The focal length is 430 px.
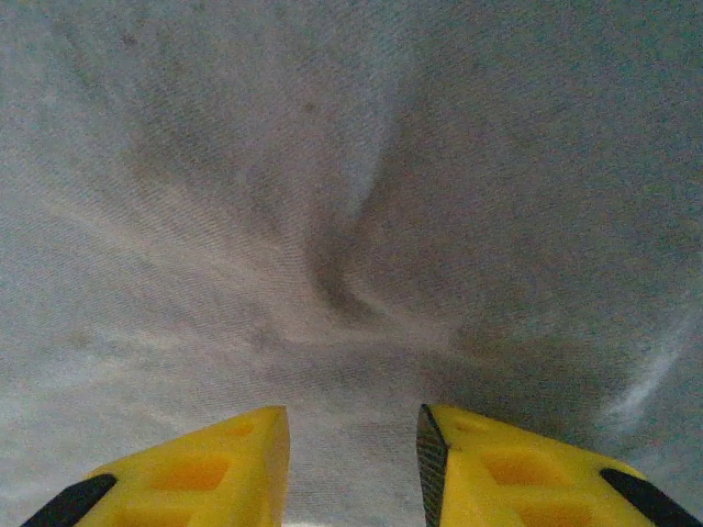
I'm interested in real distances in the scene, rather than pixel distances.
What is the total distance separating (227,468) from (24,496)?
203mm

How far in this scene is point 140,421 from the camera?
14.3cm

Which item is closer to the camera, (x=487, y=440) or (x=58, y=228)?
(x=487, y=440)

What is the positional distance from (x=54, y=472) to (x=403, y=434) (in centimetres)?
16.4

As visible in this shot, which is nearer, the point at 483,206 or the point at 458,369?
the point at 483,206

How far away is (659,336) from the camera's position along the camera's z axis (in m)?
0.079

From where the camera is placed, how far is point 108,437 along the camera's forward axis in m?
0.155

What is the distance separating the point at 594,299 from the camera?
7.9cm

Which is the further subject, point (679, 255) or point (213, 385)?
point (213, 385)

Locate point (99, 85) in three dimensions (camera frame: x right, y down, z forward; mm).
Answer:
(-49, -35, 84)

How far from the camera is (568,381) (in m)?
0.090

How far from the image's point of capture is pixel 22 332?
0.443ft

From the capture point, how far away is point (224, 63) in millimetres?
75

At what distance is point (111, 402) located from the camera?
0.142m

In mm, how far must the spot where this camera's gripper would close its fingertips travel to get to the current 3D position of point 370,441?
28

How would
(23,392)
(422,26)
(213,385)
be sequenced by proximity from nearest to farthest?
(422,26) < (213,385) < (23,392)

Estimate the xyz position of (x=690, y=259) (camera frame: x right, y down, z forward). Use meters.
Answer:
(0.057, -0.001, 0.071)

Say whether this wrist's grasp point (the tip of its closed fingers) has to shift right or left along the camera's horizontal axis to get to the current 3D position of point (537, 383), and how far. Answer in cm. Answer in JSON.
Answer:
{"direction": "right", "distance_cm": 4.0}

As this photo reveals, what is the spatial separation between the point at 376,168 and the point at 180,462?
0.060 metres

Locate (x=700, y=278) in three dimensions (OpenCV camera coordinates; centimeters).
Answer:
(6.0, 0.2, 7.2)

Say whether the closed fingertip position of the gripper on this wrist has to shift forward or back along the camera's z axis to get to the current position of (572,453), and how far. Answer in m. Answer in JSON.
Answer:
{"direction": "back", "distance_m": 0.026}

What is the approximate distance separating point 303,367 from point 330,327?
0.053 feet

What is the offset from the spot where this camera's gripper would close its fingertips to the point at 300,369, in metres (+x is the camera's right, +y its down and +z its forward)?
(-0.013, -0.009, 0.017)

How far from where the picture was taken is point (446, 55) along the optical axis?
0.066 m

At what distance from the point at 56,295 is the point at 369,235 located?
95mm

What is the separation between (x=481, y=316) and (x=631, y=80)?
0.155 ft

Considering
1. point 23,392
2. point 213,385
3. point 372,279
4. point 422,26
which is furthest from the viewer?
point 23,392
